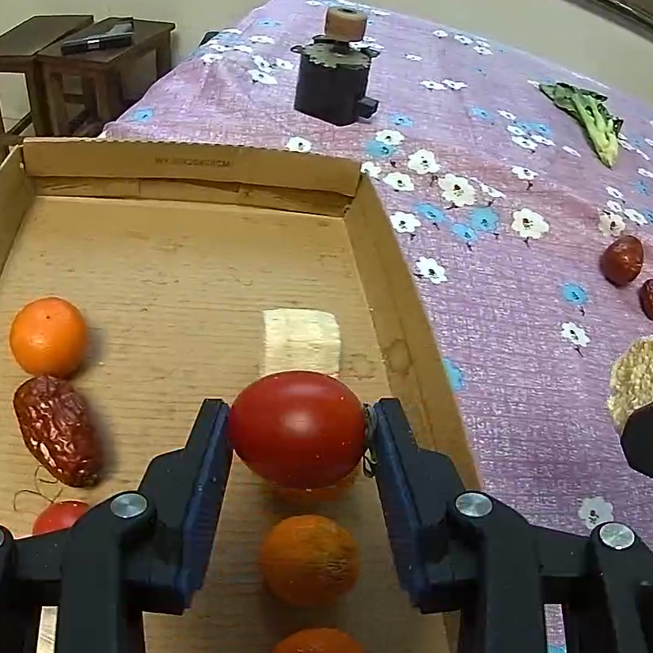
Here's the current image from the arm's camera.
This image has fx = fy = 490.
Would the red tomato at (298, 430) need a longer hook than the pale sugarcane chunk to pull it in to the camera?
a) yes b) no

b)

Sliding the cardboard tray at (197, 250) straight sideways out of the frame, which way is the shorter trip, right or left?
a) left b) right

a)

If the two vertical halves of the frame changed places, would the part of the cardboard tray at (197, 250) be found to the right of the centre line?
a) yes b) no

a)

